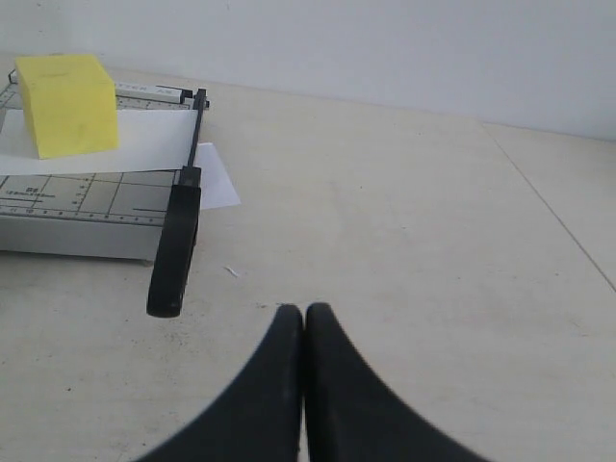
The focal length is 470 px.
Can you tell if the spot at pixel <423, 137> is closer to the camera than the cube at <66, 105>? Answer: no
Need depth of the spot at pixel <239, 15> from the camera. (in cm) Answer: 60.7
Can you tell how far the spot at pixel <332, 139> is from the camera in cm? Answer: 58.7
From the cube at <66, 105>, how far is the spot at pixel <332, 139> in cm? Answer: 30.7
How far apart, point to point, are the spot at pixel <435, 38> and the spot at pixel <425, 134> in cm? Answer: 12.8
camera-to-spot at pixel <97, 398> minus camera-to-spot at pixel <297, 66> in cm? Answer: -38.0
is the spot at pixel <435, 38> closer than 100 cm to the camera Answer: yes
